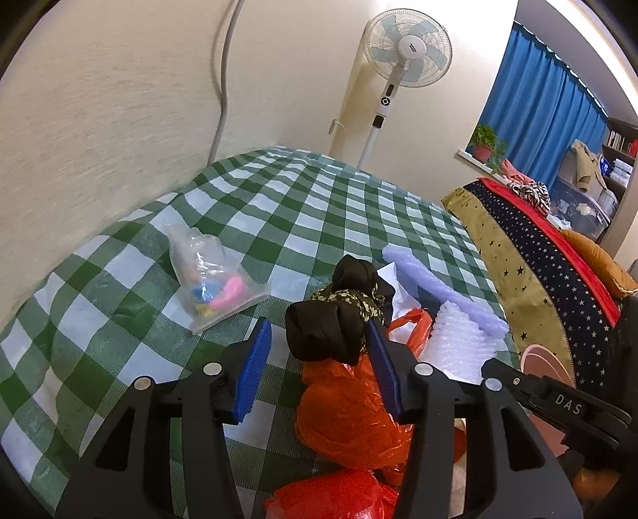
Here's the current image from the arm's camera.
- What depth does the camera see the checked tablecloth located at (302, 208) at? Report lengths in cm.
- 31.4 cm
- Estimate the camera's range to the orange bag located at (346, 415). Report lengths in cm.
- 9.5 cm
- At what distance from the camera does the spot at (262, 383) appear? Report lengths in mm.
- 136 mm
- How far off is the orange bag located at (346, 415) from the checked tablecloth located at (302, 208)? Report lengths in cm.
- 26.1 cm
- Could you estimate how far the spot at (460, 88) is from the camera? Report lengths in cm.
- 101.3 cm
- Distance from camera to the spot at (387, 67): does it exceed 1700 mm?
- No
